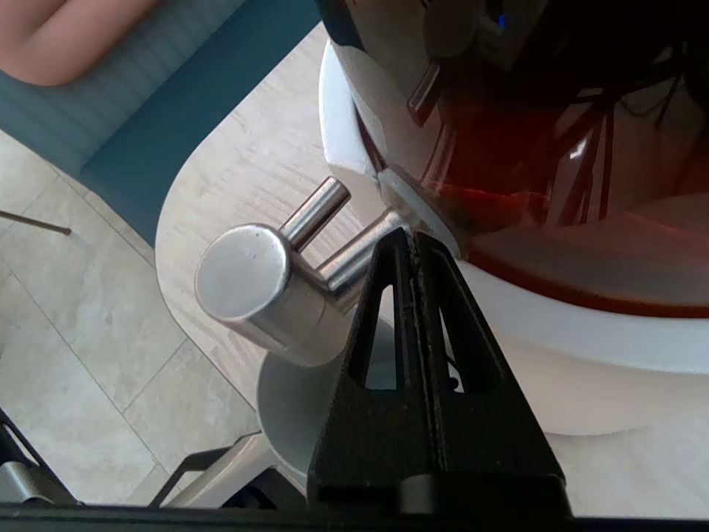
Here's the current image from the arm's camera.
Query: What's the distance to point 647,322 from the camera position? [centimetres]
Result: I'd say 11.0 cm.
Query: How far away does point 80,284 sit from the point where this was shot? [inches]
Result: 61.2 in.
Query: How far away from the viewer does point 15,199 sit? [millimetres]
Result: About 1831 mm.
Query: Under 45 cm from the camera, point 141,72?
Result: no
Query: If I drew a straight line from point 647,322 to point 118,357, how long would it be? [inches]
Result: ~59.3 in
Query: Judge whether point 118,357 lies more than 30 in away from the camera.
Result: yes
